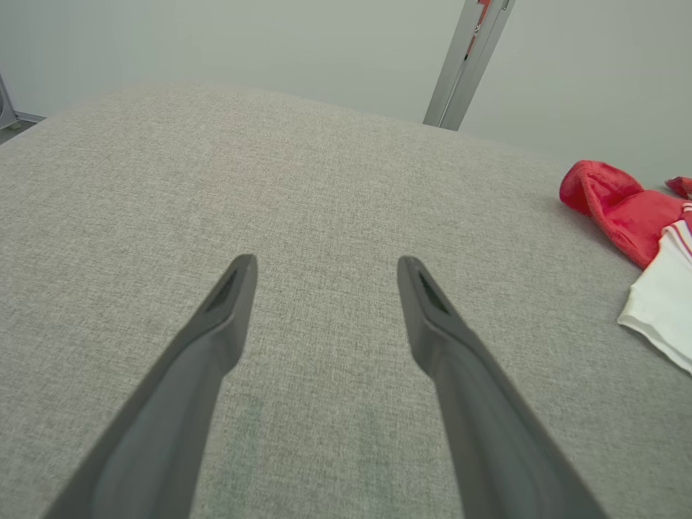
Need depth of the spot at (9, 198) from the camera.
Around 19.7 centimetres.
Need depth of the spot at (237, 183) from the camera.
Around 24.2 centimetres.
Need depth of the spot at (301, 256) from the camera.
Around 20.5 centimetres.
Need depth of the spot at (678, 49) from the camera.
Around 58.3 centimetres.
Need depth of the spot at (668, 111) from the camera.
Around 65.3 centimetres.
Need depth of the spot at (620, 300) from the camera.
Around 23.2 centimetres.
